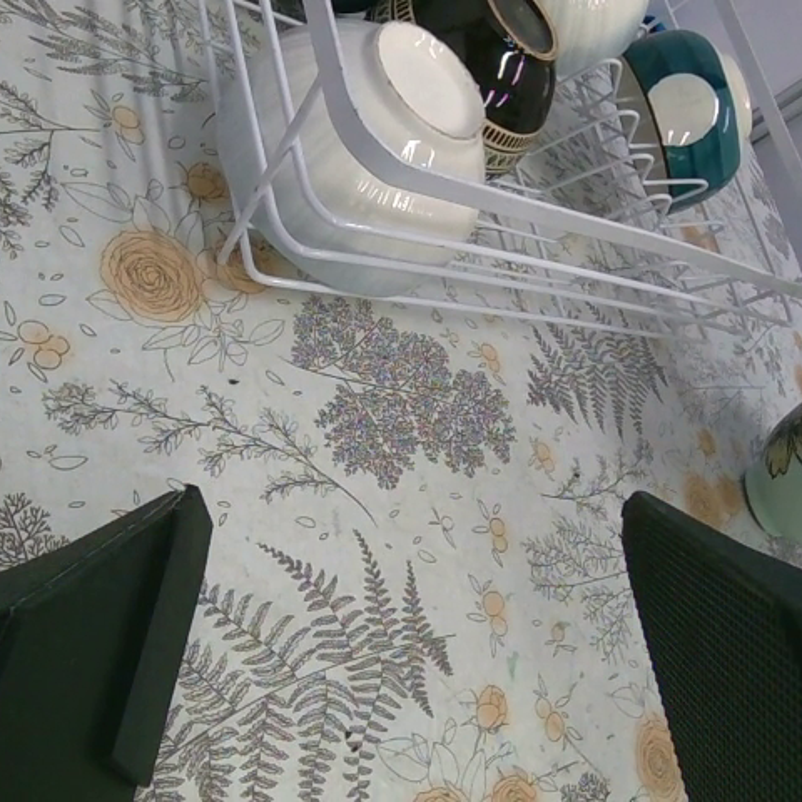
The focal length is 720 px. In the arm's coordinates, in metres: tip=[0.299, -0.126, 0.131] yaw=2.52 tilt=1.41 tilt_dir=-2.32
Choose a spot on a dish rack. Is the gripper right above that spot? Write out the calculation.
Dish rack: pixel (577, 214)
Where the gripper would land: (178, 605)
Gap right in the image ≈ 0.079 m
Gap up in the image ≈ 0.129 m
Image right, in the arm's axes = (cos(yaw), sin(yaw)) = (cos(2.52), sin(2.52)) = (-0.813, 0.582)
Image up, in the arm's axes = (-sin(yaw), cos(yaw)) = (-0.582, -0.813)
Move = gap right × image right + gap up × image up = 0.079 × (-0.813, 0.582) + 0.129 × (-0.582, -0.813) = (-0.139, -0.059) m
Goal = tip + move = (0.299, -0.126) + (-0.139, -0.059) = (0.160, -0.185) m
Distance to move = √((-0.139)² + (-0.059)²) = 0.151 m
Lined up (within 0.02 m)? 0.151 ≥ 0.02, so no
